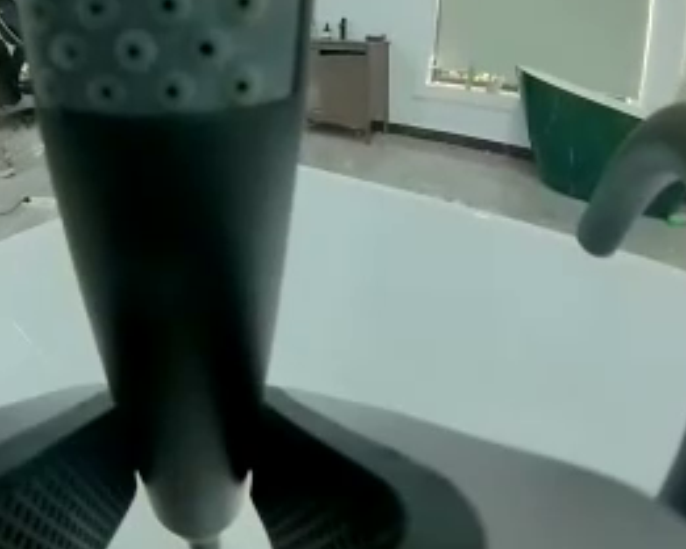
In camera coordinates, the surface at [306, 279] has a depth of 95.1 cm.
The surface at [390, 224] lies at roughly 86.7 cm from the camera.
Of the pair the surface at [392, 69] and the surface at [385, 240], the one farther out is the surface at [392, 69].
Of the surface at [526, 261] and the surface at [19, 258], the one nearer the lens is the surface at [19, 258].
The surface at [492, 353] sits 83.7 cm from the camera.
